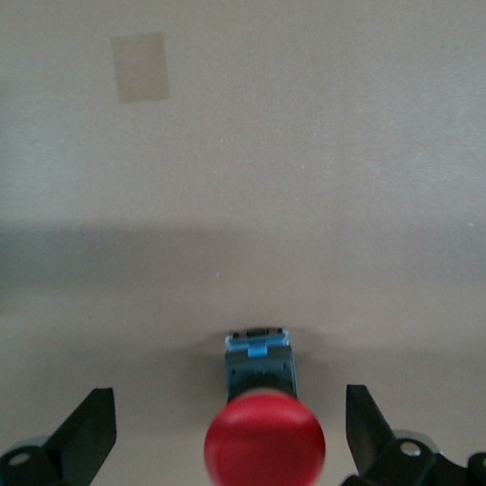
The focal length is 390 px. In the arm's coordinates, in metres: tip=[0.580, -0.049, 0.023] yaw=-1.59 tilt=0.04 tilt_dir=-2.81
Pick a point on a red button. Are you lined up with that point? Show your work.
Red button: pixel (264, 440)
Where the gripper would land: (232, 395)
Gap right in the image: about 0.013 m
Gap up in the image: about 0.005 m (as if seen from straight overhead; perspective puts the point's pixel below the landing spot)
Image right, in the arm's axes = (cos(yaw), sin(yaw)) = (cos(-1.59), sin(-1.59)) = (-0.019, -1.000)
Image up, in the arm's axes = (-sin(yaw), cos(yaw)) = (1.000, -0.019)
Move = gap right * image right + gap up * image up = 0.013 * (-0.019, -1.000) + 0.005 * (1.000, -0.019) = (0.005, -0.013) m
New position = tip + move = (0.580, -0.049) + (0.005, -0.013) = (0.585, -0.062) m
Distance to move = sqrt(0.005^2 + (-0.013)^2) = 0.014 m
Lined up (within 0.02 m)? 0.014 < 0.02, so yes
